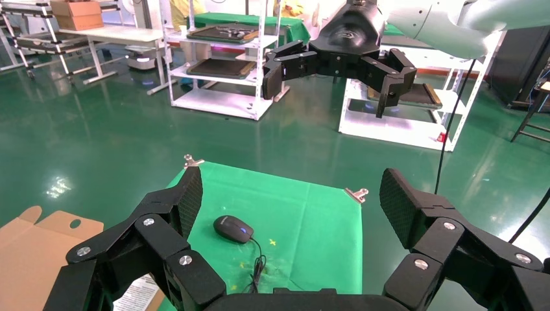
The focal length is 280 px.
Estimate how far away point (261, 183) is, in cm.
88.3
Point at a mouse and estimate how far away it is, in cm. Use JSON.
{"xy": [231, 228], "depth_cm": 68.0}
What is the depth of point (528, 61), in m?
2.79
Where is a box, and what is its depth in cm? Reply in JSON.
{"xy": [77, 15], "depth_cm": 270.6}
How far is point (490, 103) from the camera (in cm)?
307.0
